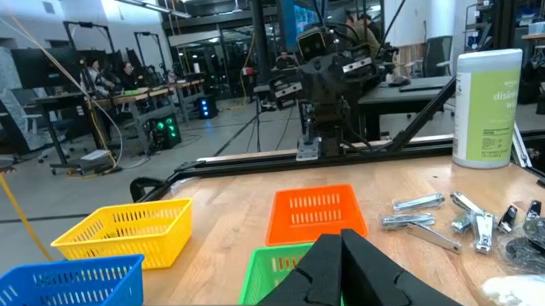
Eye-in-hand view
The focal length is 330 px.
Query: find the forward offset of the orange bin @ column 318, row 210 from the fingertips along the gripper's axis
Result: 34.9 centimeters
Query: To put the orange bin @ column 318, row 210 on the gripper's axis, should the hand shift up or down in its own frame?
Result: down
